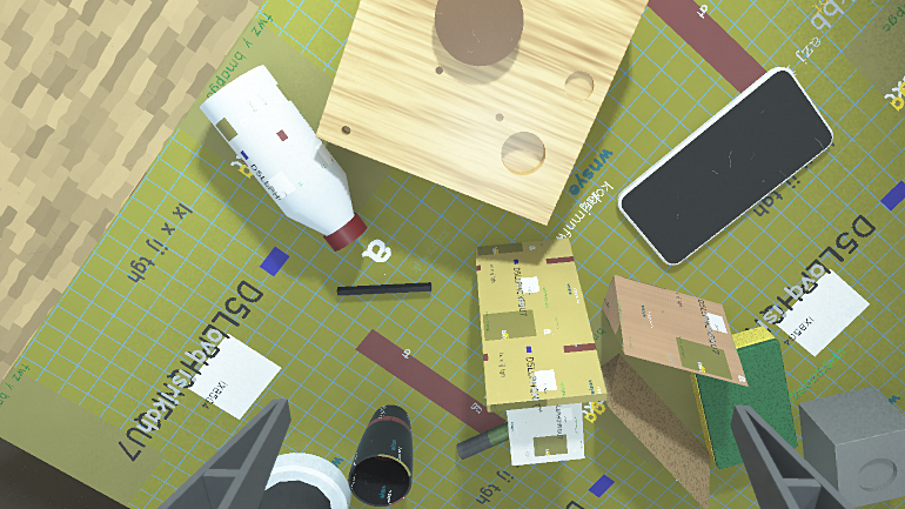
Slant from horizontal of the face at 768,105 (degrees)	0°
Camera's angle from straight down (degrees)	20°
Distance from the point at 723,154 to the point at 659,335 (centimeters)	14.5 centimeters
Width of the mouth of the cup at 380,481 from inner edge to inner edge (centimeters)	4.4 centimeters
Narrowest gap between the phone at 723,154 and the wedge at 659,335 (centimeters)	2.2 centimeters
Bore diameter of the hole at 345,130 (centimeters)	0.6 centimeters
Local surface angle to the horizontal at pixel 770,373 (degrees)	0°
